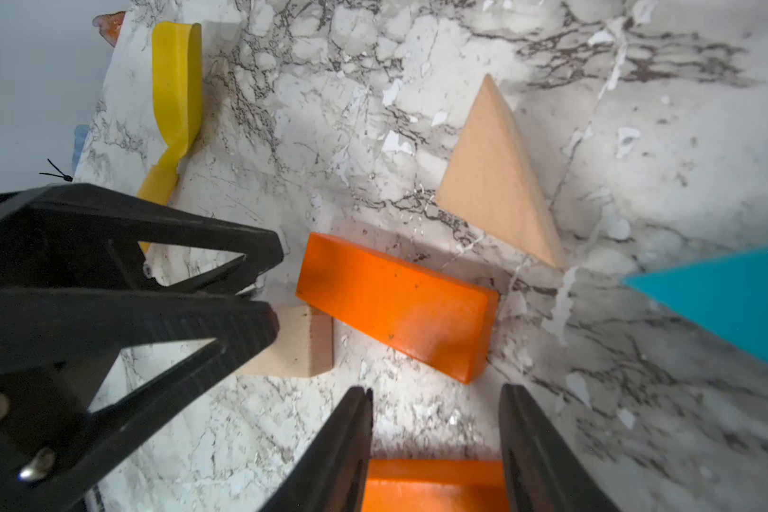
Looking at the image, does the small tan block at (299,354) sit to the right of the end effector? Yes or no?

no

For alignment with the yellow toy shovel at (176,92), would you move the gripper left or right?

left

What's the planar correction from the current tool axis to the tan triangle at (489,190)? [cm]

The in-plane displacement from the gripper axis to the tan triangle at (489,190) amounts to 1.7 cm right and 5.6 cm up.

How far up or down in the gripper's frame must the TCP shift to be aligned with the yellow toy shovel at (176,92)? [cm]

The gripper's vertical error to the yellow toy shovel at (176,92), expressed in its own frame, is 6.8 cm up.

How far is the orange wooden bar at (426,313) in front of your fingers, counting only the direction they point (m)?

The orange wooden bar at (426,313) is 0.021 m ahead.

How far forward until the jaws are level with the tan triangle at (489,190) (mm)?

22 mm along the approach axis.

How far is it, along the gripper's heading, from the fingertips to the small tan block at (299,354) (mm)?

33 mm forward.

